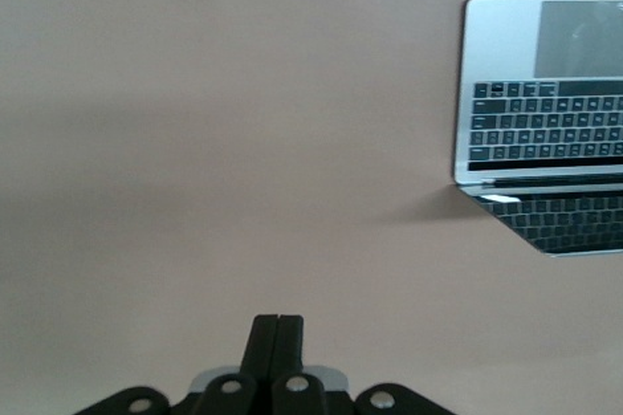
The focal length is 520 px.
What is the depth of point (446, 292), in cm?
64.5
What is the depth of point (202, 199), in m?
0.58
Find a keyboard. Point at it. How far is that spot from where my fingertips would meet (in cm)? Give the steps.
Where the fingertips would meet: at (279, 344), depth ≈ 16.4 cm
Keyboard: at (560, 123), depth ≈ 59.1 cm
Forward = object depth - fingertip depth = 59.1 - 16.4 = 42.7 cm
Right of the fingertips ≈ 29.7 cm
Down from the fingertips ≈ -9.3 cm
Distance = sqrt(forward^2 + right^2 + down^2) = sqrt(42.7^2 + 29.7^2 + (-9.3)^2) = 52.8 cm
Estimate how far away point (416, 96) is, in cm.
57.1
